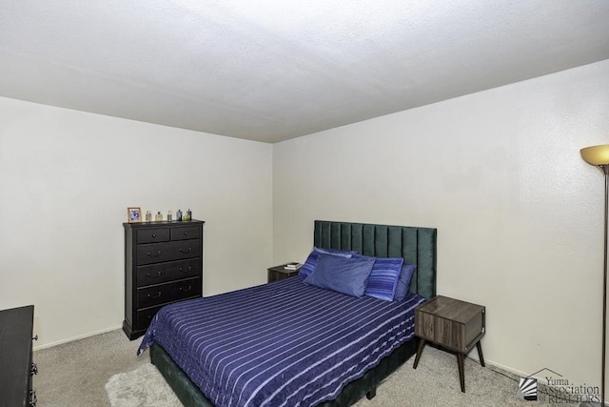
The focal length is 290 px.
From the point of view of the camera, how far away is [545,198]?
2.34m

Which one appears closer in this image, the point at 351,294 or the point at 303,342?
the point at 303,342

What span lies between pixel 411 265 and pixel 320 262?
1.03m

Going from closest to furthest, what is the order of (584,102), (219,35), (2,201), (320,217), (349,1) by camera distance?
(349,1), (219,35), (584,102), (2,201), (320,217)

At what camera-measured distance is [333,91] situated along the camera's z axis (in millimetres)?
2621

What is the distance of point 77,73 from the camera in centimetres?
224

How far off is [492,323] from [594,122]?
71.9 inches

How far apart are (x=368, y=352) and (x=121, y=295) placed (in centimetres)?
307

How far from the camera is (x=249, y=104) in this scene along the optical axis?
296cm

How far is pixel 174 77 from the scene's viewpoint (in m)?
2.31

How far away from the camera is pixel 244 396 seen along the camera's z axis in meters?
1.56

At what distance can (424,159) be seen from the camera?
10.2ft

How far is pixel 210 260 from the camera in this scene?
4.28 m

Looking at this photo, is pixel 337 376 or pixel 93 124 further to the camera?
pixel 93 124

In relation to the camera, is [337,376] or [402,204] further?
[402,204]

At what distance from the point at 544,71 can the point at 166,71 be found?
9.70 ft

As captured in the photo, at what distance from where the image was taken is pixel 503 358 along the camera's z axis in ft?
8.45

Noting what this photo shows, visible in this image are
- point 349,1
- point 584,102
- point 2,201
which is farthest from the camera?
point 2,201

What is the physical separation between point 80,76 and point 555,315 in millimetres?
4263

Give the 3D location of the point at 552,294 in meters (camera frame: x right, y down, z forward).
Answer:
(2.01, 0.73, 2.33)

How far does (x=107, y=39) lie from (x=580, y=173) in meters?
3.44

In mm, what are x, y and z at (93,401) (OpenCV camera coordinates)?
(-1603, 1505, 2182)

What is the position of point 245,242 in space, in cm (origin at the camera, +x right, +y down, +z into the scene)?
(-97, 64, 470)
